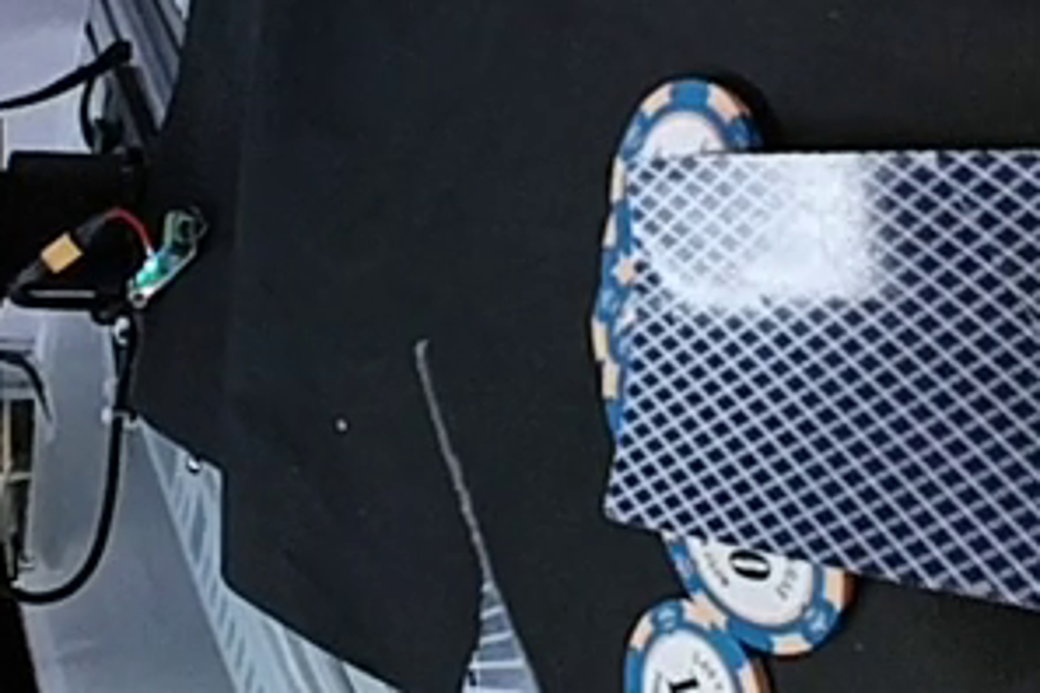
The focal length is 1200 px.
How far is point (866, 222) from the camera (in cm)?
17.1
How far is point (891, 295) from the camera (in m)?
0.169
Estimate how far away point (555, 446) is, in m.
0.250
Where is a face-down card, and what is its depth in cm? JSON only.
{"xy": [866, 376], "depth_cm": 17.1}
